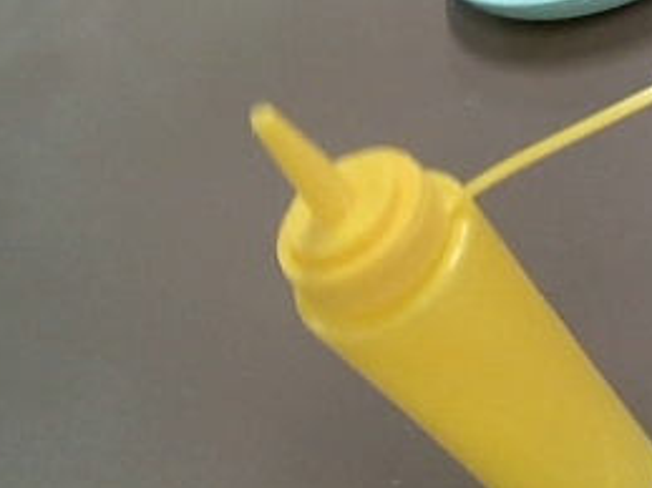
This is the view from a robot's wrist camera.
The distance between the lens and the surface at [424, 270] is 20.2 centimetres.
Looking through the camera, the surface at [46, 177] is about 66.1 centimetres away.
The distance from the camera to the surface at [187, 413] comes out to 44.1 centimetres.
